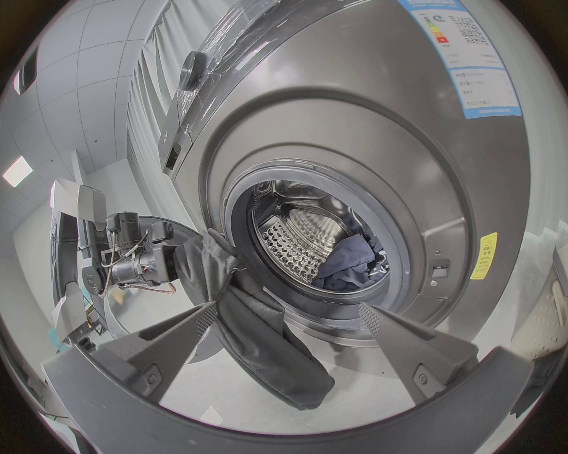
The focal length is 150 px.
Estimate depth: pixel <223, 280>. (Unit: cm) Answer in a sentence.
The z-distance from the camera to pixel <223, 280> is 20 centimetres.
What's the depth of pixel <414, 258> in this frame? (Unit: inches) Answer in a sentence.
Pixel <414, 258> has a depth from the camera of 5 inches.
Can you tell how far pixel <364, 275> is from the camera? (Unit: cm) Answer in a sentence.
The estimated depth of pixel <364, 275> from the camera is 33 centimetres.
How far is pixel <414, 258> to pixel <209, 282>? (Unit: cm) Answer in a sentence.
distance from pixel <414, 258> to pixel <209, 282> is roughly 24 centimetres
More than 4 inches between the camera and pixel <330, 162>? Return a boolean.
true
